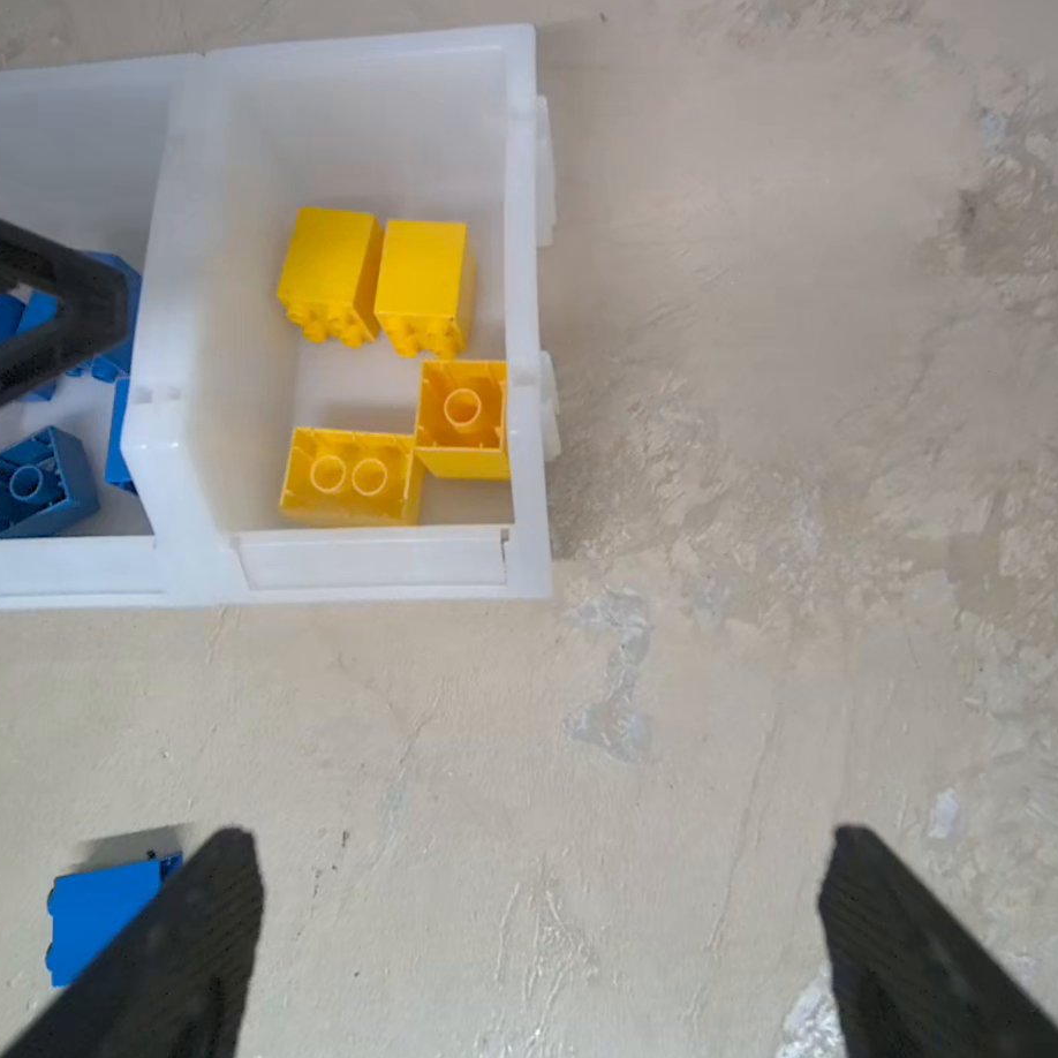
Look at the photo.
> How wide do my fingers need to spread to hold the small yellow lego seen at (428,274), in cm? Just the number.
3.7
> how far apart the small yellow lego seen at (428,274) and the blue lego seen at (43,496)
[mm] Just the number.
170
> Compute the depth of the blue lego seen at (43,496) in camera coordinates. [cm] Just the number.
30.4
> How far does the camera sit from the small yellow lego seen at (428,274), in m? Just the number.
0.299
